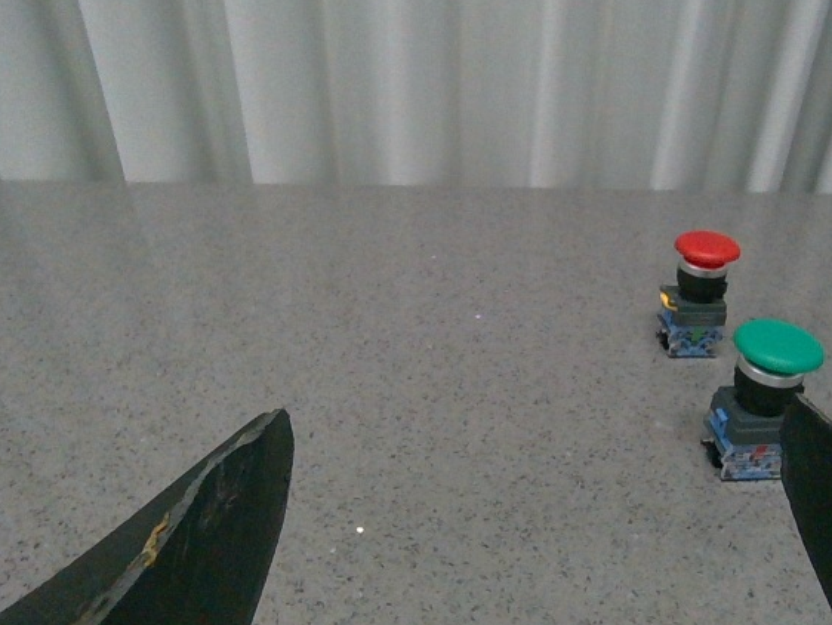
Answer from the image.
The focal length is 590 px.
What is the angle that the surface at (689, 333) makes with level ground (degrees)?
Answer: around 86 degrees
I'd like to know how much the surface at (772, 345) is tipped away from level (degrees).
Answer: around 7 degrees
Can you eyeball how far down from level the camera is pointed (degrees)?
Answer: around 31 degrees
